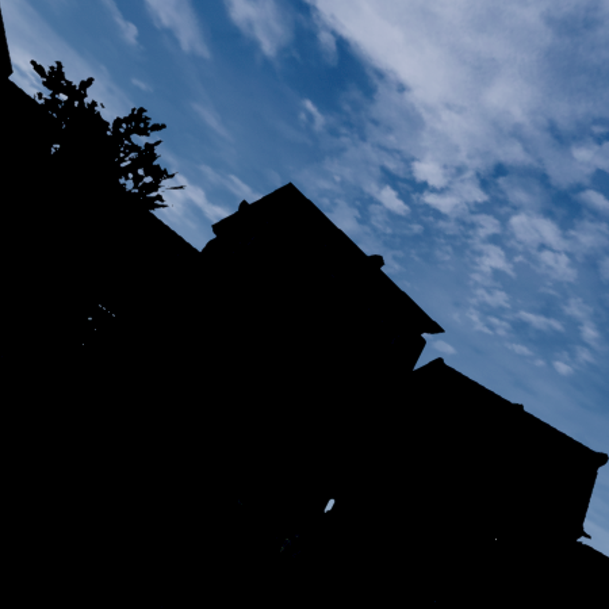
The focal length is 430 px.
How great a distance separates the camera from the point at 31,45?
230 feet

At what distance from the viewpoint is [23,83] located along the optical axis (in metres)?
71.0

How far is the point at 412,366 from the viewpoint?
23.5 m

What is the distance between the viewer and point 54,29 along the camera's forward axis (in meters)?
70.6

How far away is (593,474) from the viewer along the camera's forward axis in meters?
25.6

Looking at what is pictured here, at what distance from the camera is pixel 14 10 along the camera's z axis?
67.1 m

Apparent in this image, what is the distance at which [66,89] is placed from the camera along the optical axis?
895 centimetres

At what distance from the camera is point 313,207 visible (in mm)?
19994
